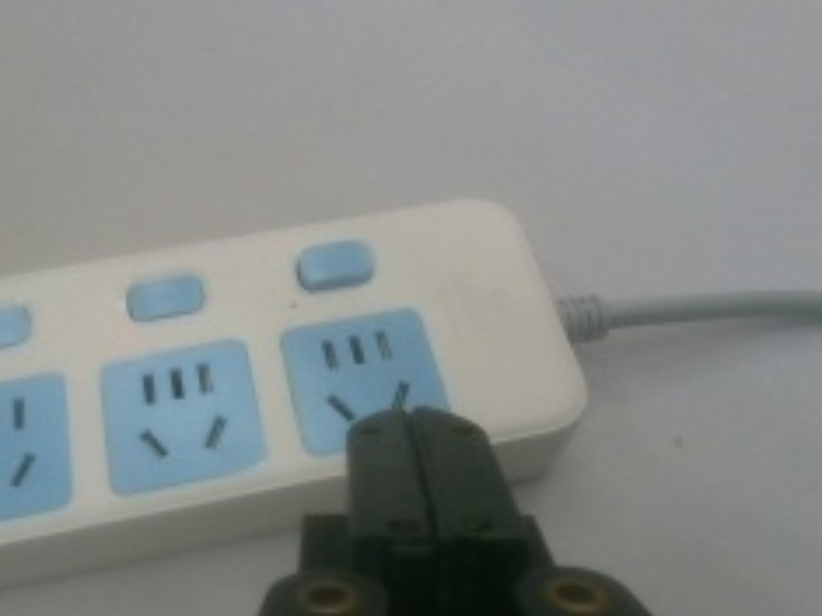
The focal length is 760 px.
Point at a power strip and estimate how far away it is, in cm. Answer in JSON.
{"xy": [103, 411], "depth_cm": 17.1}
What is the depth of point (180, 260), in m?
0.191
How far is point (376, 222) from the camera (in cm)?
19.7
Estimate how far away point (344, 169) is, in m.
0.245
